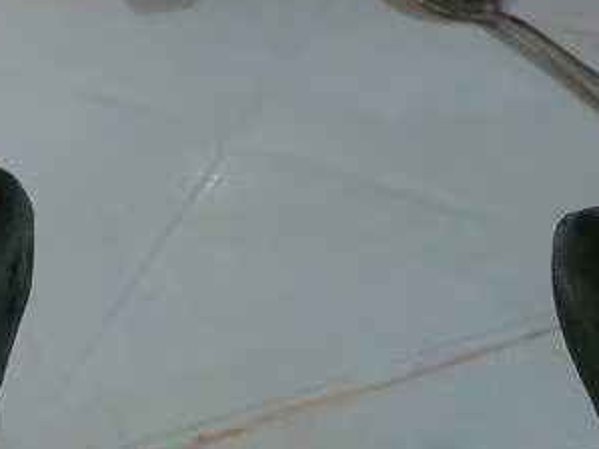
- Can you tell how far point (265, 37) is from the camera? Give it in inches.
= 11.5
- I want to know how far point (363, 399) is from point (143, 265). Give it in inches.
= 2.6
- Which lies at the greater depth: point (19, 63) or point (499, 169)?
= point (19, 63)
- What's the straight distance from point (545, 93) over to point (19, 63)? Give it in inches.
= 7.2
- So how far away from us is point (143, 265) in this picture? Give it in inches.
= 8.2
